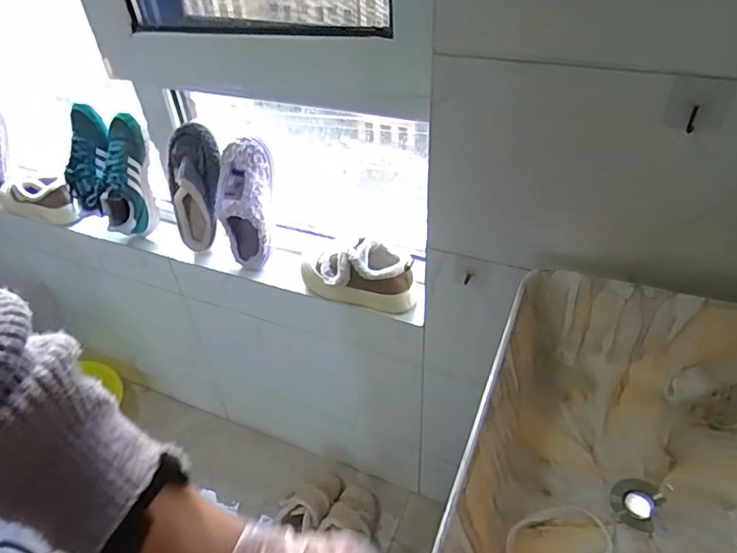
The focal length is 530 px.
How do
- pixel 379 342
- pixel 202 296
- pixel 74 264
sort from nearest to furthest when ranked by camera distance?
pixel 379 342, pixel 202 296, pixel 74 264

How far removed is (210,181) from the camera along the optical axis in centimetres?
106.4

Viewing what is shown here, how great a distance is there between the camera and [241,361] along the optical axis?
1383mm

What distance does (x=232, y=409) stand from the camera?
1.53 m

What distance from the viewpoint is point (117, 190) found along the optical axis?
109.8cm

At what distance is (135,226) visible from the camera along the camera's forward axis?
115.3 centimetres

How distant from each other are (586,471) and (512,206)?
0.36 m

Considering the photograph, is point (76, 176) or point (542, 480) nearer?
point (542, 480)

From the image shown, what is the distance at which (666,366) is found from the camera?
69.8 cm

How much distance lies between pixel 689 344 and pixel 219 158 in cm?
84.8

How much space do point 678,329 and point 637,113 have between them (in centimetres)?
28.0

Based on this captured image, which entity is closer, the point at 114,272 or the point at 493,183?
the point at 493,183

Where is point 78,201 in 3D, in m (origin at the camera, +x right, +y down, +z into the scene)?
(-0.656, -0.169, 1.183)

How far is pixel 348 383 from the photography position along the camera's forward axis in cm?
124.5

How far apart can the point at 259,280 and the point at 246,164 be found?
0.24 metres

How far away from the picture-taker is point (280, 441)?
1.53m

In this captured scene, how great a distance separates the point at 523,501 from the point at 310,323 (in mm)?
614

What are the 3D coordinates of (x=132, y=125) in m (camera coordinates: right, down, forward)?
(-0.497, -0.318, 1.107)

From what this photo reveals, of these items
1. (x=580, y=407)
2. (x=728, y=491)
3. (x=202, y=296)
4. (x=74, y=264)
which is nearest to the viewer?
(x=728, y=491)

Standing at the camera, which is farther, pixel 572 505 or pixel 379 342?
pixel 379 342

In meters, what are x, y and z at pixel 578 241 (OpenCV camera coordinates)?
(0.293, -0.049, 0.746)

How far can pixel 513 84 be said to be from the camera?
65.0 cm

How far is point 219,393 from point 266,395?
153 millimetres
